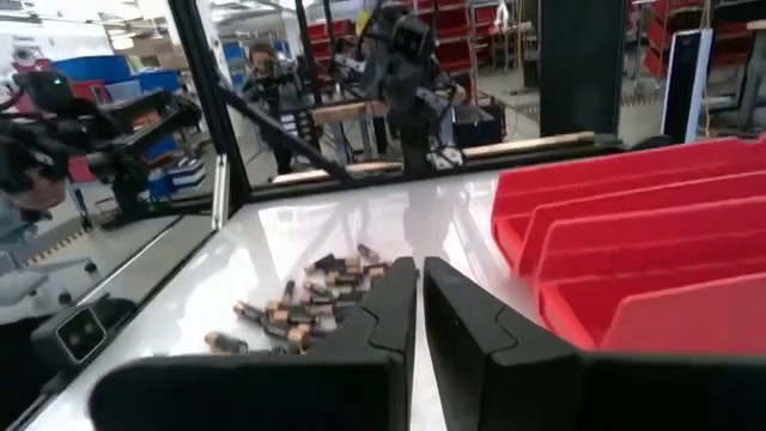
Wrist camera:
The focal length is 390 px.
- Where is the small battery located at x=224, y=345 vertically relative to where my hand is pointing, in the wrist camera image, in mm? Number only. Positive means down.
= 192
- how far is the small battery located at x=224, y=345 off the gripper centerline, left or right, in mm? Number only. Use signs: + is left.
= 161
- Is the small battery located at x=224, y=345 still farther away than 80 mm along the line the tool tip is pointing? True or false?
= True.
